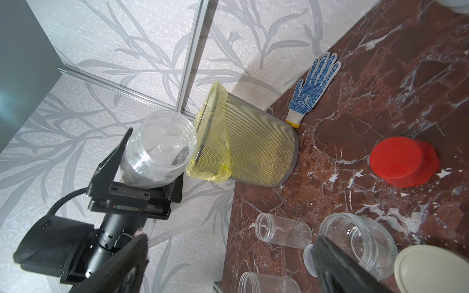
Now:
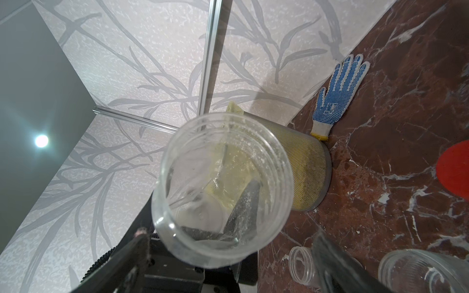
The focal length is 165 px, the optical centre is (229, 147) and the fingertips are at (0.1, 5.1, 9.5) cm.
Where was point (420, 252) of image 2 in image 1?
[349, 214]
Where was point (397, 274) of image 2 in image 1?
[332, 232]
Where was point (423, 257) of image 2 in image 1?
[350, 218]
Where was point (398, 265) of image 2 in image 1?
[334, 225]
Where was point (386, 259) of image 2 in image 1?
[326, 220]
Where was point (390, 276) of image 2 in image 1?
[327, 232]
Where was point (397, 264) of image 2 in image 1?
[332, 224]
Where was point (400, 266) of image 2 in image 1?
[335, 226]
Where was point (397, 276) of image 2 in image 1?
[332, 233]
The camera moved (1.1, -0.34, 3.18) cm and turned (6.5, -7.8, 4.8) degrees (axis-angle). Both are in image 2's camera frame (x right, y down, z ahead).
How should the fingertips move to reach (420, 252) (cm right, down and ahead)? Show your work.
Same point in image 1: (349, 214)
Lens distortion: small
Without the rotation = (349, 214) rotated by (-6.5, 7.8, -4.8) degrees = (403, 234)
Parallax in y = 234 - 252 = -18 px
Pixels from centre = 234 - 147 = 87 px
Depth = (focal length * move down - pixels from centre * move ahead) / parallax = (165 * (-0.34) - 87 * 3.18) / (-18) = (-56.1 - 276.66) / (-18) = -332.76 / (-18) = 18.5 cm
Right of the camera ~ 21.5 cm
Down from the camera ~ 11.0 cm
Offset = (right, down, depth) - fingertips = (21.5, 11.0, 18.5) - (0.1, 5.1, 9.5) = (21.4, 5.9, 9.0) cm
Would the fingertips close on that exact spot? no
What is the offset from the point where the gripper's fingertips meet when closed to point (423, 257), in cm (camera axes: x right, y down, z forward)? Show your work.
Same point in image 1: (350, 218)
Lens distortion: small
Without the rotation = (350, 218) rotated by (-6.5, 7.8, -4.8) degrees = (406, 239)
Parallax in y = 239 - 257 = -18 px
Pixels from centre = 239 - 147 = 92 px
Depth = (focal length * move down - pixels from centre * move ahead) / parallax = (165 * (-0.34) - 92 * 3.18) / (-18) = (-56.1 - 292.56) / (-18) = -348.66 / (-18) = 19.4 cm
Right of the camera ~ 23.0 cm
Down from the camera ~ 12.1 cm
Offset = (right, down, depth) - fingertips = (23.0, 12.1, 19.4) - (0.1, 5.1, 9.5) = (22.9, 7.0, 9.9) cm
Would the fingertips close on that exact spot? no
